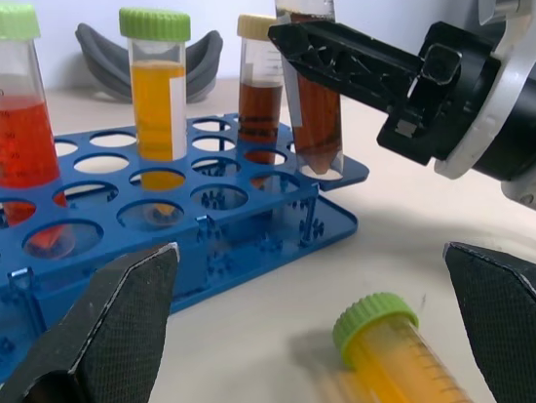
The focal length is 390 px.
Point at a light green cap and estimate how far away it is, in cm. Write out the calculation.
Location: (141, 23)
Opposite edges: (120, 23), (189, 26)
Size in the image = √((189 − 120)² + (26 − 23)²) = 69 px
Actual size ≈ 3.4 cm
Depth = focal length × actual size ÷ size in the image = 390 × 3.4 ÷ 69 = 19.2 cm
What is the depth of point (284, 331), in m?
0.183
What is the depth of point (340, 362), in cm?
17.0
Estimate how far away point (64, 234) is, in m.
0.165
